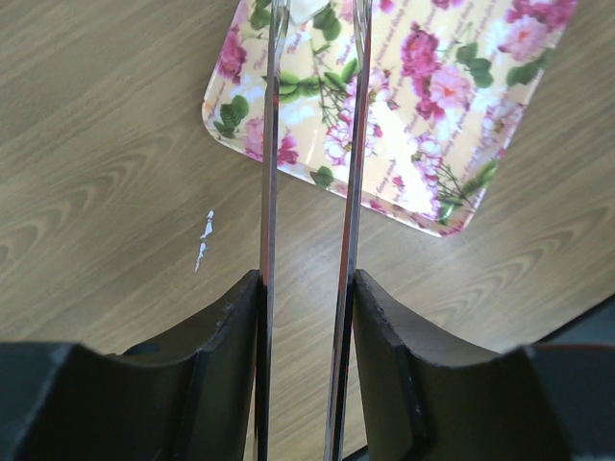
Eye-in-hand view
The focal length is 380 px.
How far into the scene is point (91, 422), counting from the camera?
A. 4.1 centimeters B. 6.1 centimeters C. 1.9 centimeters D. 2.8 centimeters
A. 4.1 centimeters
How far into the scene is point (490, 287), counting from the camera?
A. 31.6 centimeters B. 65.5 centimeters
A. 31.6 centimeters
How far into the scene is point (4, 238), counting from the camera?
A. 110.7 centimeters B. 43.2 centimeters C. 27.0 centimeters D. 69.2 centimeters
C. 27.0 centimeters
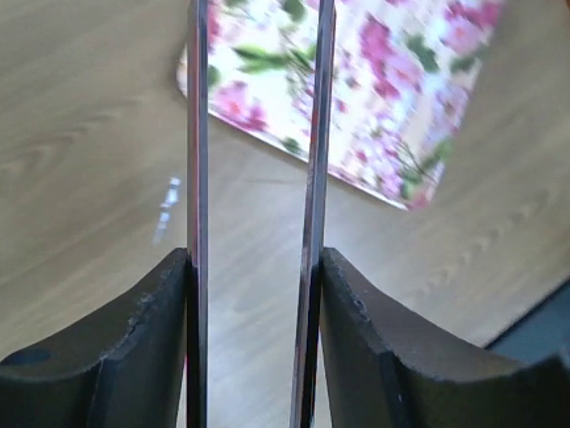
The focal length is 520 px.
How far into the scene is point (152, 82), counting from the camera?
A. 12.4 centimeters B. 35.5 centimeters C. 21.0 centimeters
B. 35.5 centimeters
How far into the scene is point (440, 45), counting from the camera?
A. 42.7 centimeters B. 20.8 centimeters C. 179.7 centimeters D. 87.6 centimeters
A. 42.7 centimeters
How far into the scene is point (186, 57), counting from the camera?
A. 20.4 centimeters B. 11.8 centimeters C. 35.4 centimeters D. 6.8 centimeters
C. 35.4 centimeters
